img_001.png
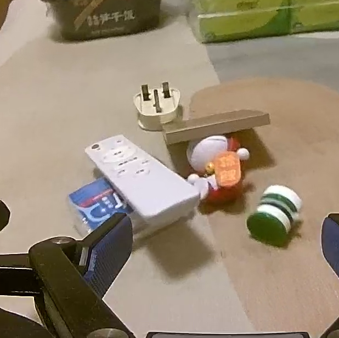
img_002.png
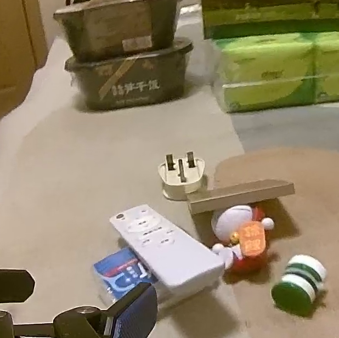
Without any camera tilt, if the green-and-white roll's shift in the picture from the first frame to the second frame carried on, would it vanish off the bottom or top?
bottom
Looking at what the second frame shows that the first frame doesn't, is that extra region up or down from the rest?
up
